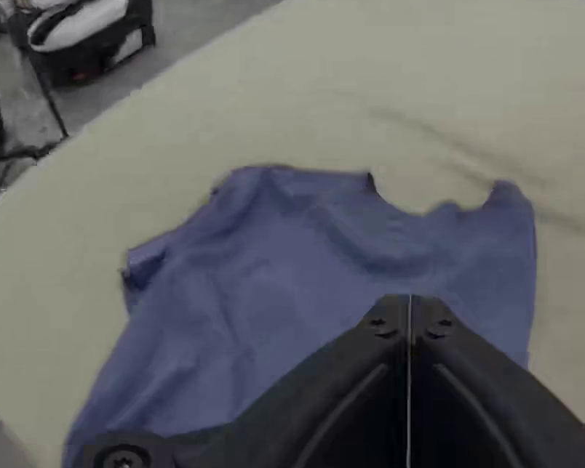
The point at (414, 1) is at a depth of 0.905 meters.
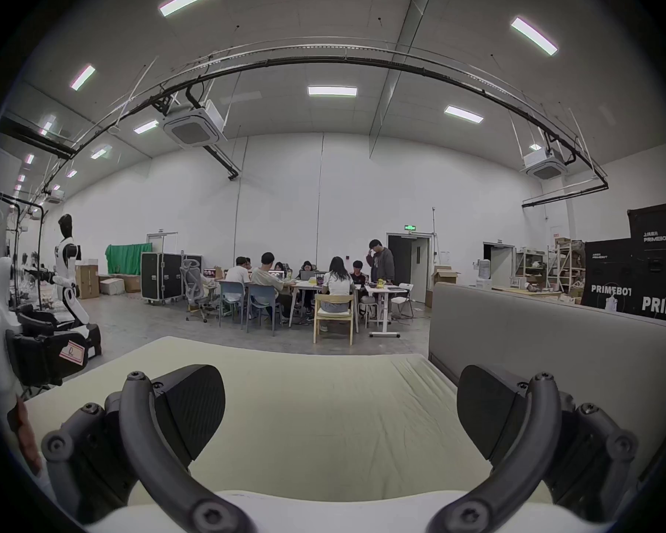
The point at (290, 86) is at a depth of 3.901 meters.
